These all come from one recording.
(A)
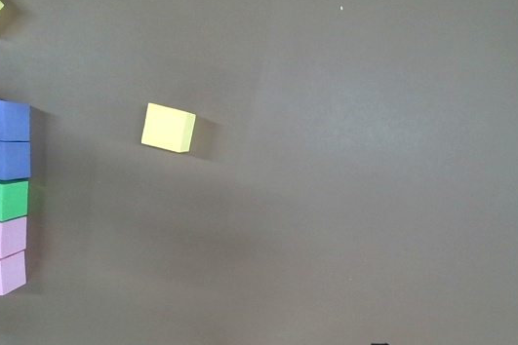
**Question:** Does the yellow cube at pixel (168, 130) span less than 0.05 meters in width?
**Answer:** no

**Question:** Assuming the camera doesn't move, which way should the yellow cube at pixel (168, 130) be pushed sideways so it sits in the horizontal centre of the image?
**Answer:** right

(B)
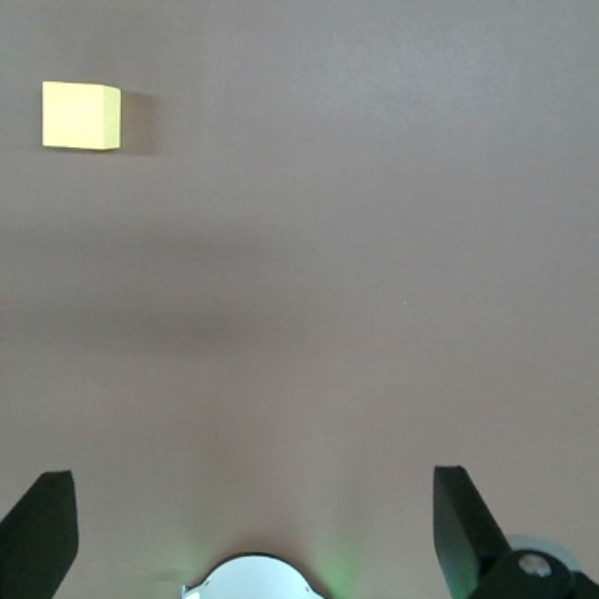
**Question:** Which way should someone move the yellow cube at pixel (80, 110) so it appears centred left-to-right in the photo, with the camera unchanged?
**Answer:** right

